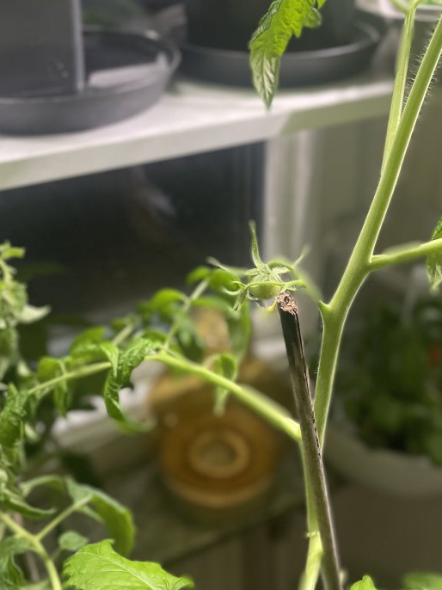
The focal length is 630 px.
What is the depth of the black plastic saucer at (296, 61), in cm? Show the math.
Edges: (179, 73), (382, 38)
Actual size ≈ 21.4 cm
Size in pixels = √((382 - 179)² + (73 - 38)²) = 206 px
Depth = focal length · actual size / size in pixels = 630 · 21.4 / 206 = 65.4 cm
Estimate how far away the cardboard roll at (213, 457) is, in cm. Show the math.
Edges: (158, 457), (281, 457)
Actual size ≈ 18.5 cm
Size in pixels = 281 - 158 = 123 px
Depth = focal length · actual size / size in pixels = 630 · 18.5 / 123 = 94.8 cm
